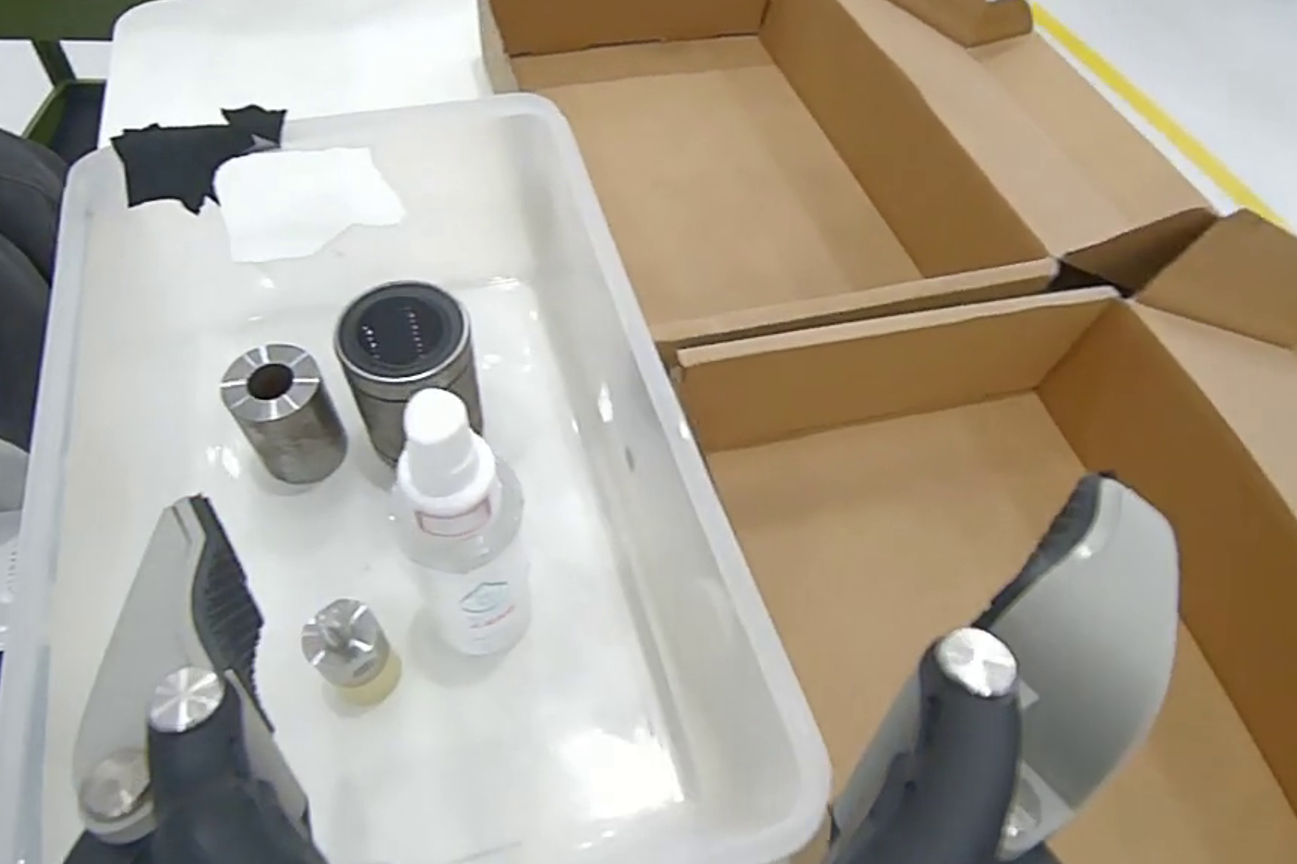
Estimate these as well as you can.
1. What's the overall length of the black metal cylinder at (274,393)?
Approximately 6.0 cm
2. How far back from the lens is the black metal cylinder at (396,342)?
Approximately 29.6 cm
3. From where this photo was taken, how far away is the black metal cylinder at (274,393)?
Approximately 29.6 cm
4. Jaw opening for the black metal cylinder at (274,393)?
Approximately 3.4 cm
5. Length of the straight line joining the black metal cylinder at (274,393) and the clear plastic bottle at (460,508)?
Approximately 15.0 cm
